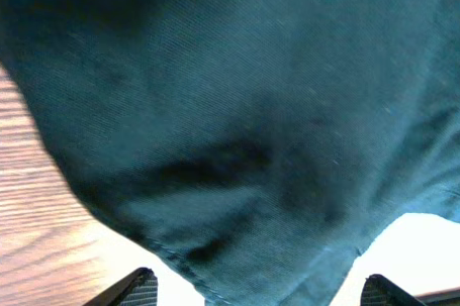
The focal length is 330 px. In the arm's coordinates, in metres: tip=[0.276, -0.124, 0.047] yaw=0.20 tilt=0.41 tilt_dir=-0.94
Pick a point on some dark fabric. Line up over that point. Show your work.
Dark fabric: at (268, 116)
Where the gripper would land: (237, 162)
Offset right in the image: about 0.013 m
Offset up in the image: about 0.018 m
Image right, in the arm's axes = (cos(yaw), sin(yaw)) = (cos(0.20), sin(0.20)) = (0.980, 0.199)
Image up, in the arm's axes = (-sin(yaw), cos(yaw)) = (-0.199, 0.980)
Move = offset right * image right + offset up * image up = 0.013 * (0.980, 0.199) + 0.018 * (-0.199, 0.980) = (0.009, 0.020) m
Goal = tip + move = (0.276, -0.124) + (0.009, 0.020) = (0.285, -0.104) m
Length of the move = sqrt(0.009^2 + 0.020^2) = 0.022 m
Lined up to begin with (within 0.02 m)? 0.022 >= 0.02, so no
